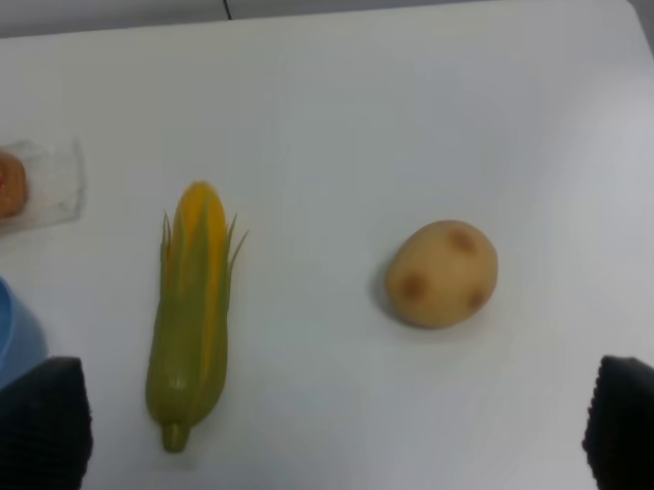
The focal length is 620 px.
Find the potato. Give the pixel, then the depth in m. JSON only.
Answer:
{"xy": [441, 272], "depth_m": 0.386}

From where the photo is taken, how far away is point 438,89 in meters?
0.551

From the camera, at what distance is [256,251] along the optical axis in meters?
0.473

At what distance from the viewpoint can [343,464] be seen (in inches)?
14.92

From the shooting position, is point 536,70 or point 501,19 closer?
point 536,70

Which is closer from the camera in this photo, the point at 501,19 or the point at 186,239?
the point at 186,239

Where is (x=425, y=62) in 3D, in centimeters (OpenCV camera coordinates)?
(9.0, -16.6, 57.2)

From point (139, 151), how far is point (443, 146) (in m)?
0.259

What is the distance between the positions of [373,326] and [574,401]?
0.133 m

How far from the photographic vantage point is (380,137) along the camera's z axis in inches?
20.71

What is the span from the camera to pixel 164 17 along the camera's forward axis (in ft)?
2.145

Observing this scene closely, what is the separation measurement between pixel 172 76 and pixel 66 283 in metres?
0.229

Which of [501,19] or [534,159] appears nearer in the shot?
[534,159]

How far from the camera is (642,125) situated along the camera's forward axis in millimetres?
504

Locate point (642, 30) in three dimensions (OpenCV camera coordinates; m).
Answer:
(0.282, -0.192, 0.566)

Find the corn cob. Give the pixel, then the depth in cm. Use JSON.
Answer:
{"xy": [190, 308], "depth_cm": 40.2}

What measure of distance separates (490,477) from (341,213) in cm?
21.6

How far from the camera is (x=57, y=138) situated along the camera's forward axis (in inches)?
22.13

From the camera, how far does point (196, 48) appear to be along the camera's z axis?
0.615m
